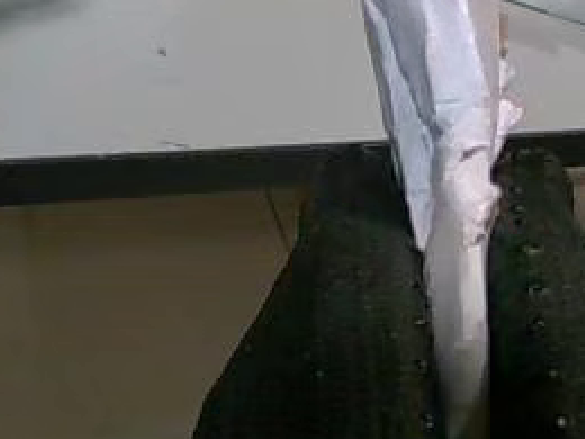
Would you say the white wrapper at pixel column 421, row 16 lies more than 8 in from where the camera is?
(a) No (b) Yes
(a) No

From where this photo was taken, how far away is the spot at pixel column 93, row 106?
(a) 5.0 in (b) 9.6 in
(b) 9.6 in

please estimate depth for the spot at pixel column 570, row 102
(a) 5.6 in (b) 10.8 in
(b) 10.8 in

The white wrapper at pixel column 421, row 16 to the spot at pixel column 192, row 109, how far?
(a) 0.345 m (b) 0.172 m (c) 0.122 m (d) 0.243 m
(b) 0.172 m

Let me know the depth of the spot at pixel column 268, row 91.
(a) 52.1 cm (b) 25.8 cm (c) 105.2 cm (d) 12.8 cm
(b) 25.8 cm

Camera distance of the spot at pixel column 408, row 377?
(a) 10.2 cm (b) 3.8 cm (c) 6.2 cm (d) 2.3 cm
(c) 6.2 cm

